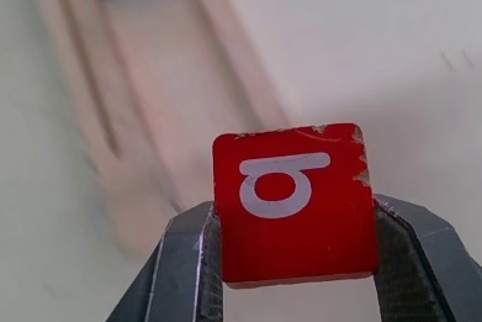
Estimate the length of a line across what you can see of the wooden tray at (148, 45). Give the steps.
Physical size ≈ 6.2 cm
Edges: (66, 74), (235, 16)
Size in the image = √((235 - 66)² + (74 - 16)²) = 179 px
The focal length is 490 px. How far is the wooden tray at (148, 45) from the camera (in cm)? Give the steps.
Depth = focal length × physical size / size in the image = 490 × 6.2 / 179 = 17.0 cm
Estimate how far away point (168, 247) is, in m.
0.078
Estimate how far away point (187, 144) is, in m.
0.152
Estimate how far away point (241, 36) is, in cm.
16.8
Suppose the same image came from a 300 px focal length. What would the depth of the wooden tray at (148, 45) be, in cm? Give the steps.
Depth = focal length × physical size / size in the image = 300 × 6.2 / 179 = 10.4 cm
